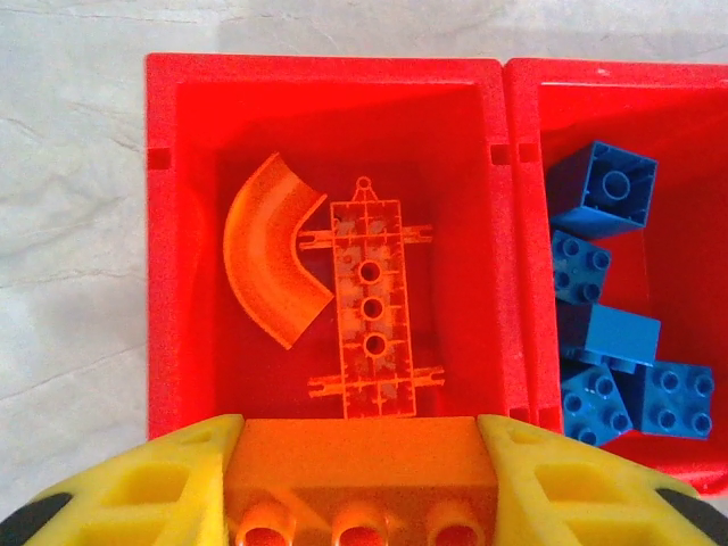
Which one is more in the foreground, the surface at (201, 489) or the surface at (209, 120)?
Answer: The surface at (201, 489) is closer to the camera.
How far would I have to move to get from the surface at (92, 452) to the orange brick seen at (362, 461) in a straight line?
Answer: Approximately 184 mm.
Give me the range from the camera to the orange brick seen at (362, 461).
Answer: Approximately 72 mm.
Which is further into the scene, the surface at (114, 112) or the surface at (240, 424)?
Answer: Probably the surface at (114, 112).
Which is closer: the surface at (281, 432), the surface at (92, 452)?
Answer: It's the surface at (281, 432).
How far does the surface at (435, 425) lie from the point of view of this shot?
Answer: 81 mm from the camera.
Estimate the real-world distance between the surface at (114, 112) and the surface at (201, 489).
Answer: roughly 210 mm
